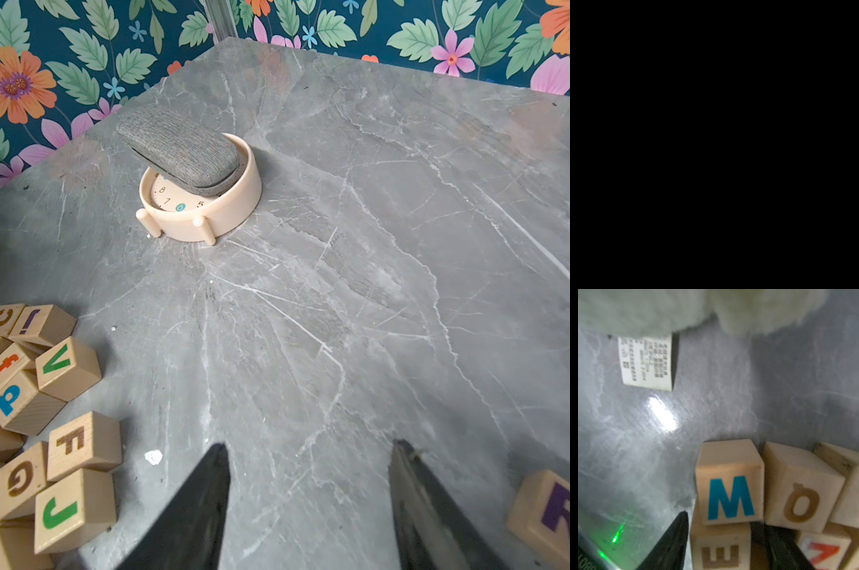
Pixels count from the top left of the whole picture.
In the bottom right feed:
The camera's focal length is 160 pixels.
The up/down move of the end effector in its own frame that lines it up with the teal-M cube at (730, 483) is 3.9 cm up.
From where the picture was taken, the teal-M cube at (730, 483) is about 6.6 cm away.
